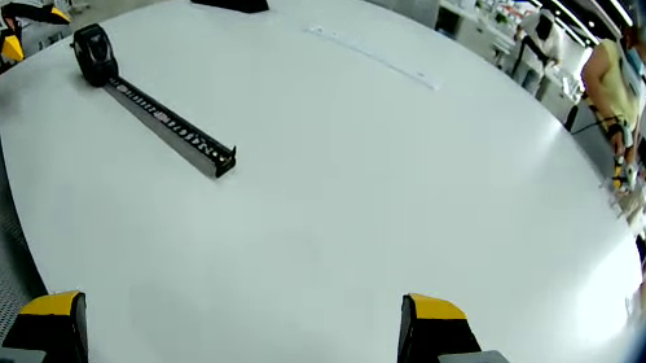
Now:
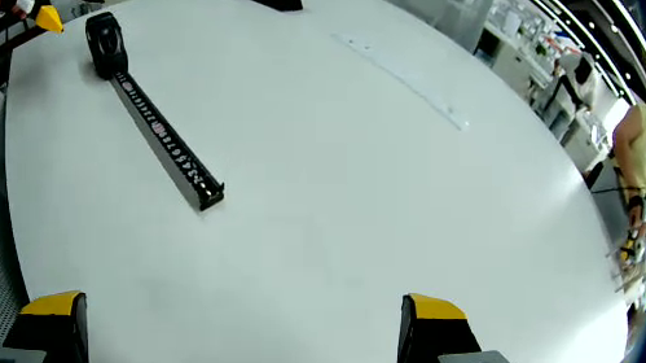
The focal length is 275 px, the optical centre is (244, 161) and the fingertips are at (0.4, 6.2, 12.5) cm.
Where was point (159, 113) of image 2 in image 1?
[159, 104]
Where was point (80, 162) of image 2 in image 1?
[87, 157]
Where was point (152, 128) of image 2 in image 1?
[155, 117]
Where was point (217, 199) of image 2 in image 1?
[230, 164]
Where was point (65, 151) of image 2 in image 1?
[68, 149]
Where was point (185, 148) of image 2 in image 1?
[191, 127]
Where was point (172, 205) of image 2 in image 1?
[185, 177]
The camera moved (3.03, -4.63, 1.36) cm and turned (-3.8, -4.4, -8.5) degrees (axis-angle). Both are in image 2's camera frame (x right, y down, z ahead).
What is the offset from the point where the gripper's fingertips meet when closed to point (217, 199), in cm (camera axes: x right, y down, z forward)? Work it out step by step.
In image 1: (230, 164)
Lens distortion: small
Without the rotation = (230, 164) rotated by (3.8, 4.4, 8.5) degrees = (252, 145)
Shift in y = 145 − 199 = -54 px
Pixels from centre = 145 − 161 = -16 px
Depth = (focal length × move down − pixels from centre × move ahead) / shift = (275 × (-4.63) − (-16) × 1.36) / (-54) = (-1273.25 − (-21.76)) / (-54) = -1251.49 / (-54) = 23.2 cm
Right of the camera = (x − centre x) × depth / focal length = (217 − 244) × 23.2 / 275 = -2.3 cm
Down from the camera = (y − centre y) × depth / focal length = (199 − 161) × 23.2 / 275 = 3.2 cm
From the fingertips = (right, down, depth) − fingertips = (-2.3, 3.2, 23.2) − (0.4, 6.2, 12.5) = (-2.7, -3.0, 10.7) cm
Between the fingers? no
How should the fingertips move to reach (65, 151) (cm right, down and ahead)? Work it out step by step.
In image 1: (68, 149)
Lens distortion: too large to triangulate
Estimated depth ≈ 26.3 cm
Right of the camera ≈ -20.3 cm
Down from the camera ≈ -1.2 cm
From the fingertips = (right, down, depth) − fingertips = (-20.3, -1.2, 26.3) − (0.4, 6.2, 12.5) = (-20.7, -7.4, 13.8) cm
Between the fingers? no
